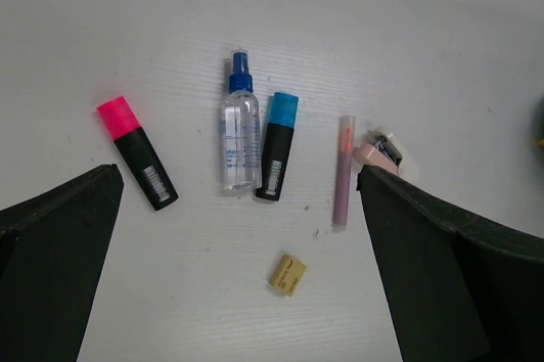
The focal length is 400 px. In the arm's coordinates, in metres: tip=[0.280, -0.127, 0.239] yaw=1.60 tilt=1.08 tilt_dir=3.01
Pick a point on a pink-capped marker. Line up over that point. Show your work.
Pink-capped marker: pixel (137, 151)
Going straight down, the gripper lands at: (177, 186)
Gap right in the picture ≈ -0.036 m
Gap up in the picture ≈ 0.030 m
Picture right, in the arm's axes = (cos(yaw), sin(yaw)) = (cos(1.60), sin(1.60)) = (-0.029, 1.000)
Picture up, in the arm's axes = (-sin(yaw), cos(yaw)) = (-1.000, -0.029)
Move = gap right × picture right + gap up × picture up = -0.036 × (-0.029, 1.000) + 0.030 × (-1.000, -0.029) = (-0.029, -0.037) m
New position = tip + move = (0.280, -0.127) + (-0.029, -0.037) = (0.251, -0.164) m
Distance to move = √((-0.029)² + (-0.037)²) = 0.047 m
Lined up to begin with (within 0.02 m)? 0.047 ≥ 0.02, so no
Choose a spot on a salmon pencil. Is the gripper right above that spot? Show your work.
Salmon pencil: pixel (343, 170)
Going straight down, the gripper lands at: (177, 186)
Gap right in the picture ≈ 0.169 m
Gap up in the picture ≈ 0.018 m
Picture right, in the arm's axes = (cos(yaw), sin(yaw)) = (cos(1.60), sin(1.60)) = (-0.029, 1.000)
Picture up, in the arm's axes = (-sin(yaw), cos(yaw)) = (-1.000, -0.029)
Move = gap right × picture right + gap up × picture up = 0.169 × (-0.029, 1.000) + 0.018 × (-1.000, -0.029) = (-0.023, 0.168) m
New position = tip + move = (0.280, -0.127) + (-0.023, 0.168) = (0.257, 0.041) m
Distance to move = √((-0.023)² + 0.168²) = 0.170 m
Lined up (within 0.02 m)? 0.170 ≥ 0.02, so no
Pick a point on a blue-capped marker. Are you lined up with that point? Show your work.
Blue-capped marker: pixel (278, 144)
Going straight down, the gripper lands at: (177, 186)
Gap right in the picture ≈ 0.094 m
Gap up in the picture ≈ 0.041 m
Picture right, in the arm's axes = (cos(yaw), sin(yaw)) = (cos(1.60), sin(1.60)) = (-0.029, 1.000)
Picture up, in the arm's axes = (-sin(yaw), cos(yaw)) = (-1.000, -0.029)
Move = gap right × picture right + gap up × picture up = 0.094 × (-0.029, 1.000) + 0.041 × (-1.000, -0.029) = (-0.044, 0.093) m
New position = tip + move = (0.280, -0.127) + (-0.044, 0.093) = (0.236, -0.034) m
Distance to move = √((-0.044)² + 0.093²) = 0.103 m
Lined up (within 0.02 m)? 0.103 ≥ 0.02, so no
